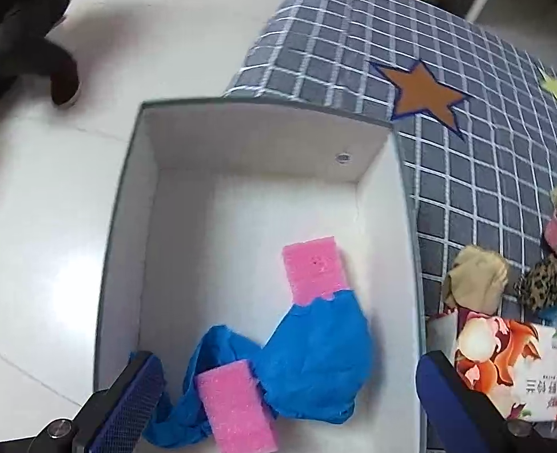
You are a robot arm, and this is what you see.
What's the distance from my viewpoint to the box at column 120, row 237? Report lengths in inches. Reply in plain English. The box at column 120, row 237 sits about 8.5in away.
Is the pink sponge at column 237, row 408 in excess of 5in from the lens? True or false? true
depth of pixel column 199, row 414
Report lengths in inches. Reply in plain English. 8.8in from the camera.
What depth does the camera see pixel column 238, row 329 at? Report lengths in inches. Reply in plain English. Its depth is about 11.0in.
